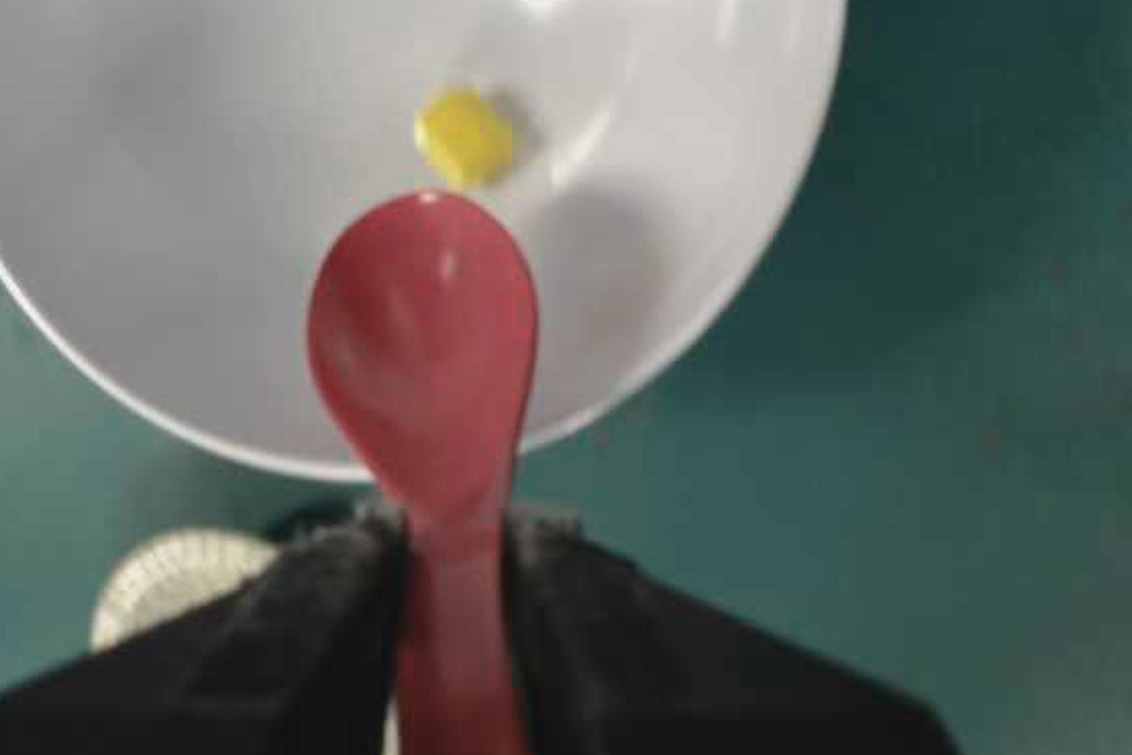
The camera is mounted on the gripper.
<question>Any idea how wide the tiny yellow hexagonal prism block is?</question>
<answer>A grasp on the tiny yellow hexagonal prism block requires a jaw opening of about 0.6 inches.</answer>
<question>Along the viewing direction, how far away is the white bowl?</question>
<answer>The white bowl is at a depth of 8.9 inches.</answer>
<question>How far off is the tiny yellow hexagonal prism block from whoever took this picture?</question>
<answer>In camera coordinates, the tiny yellow hexagonal prism block has a depth of 9.0 inches.</answer>
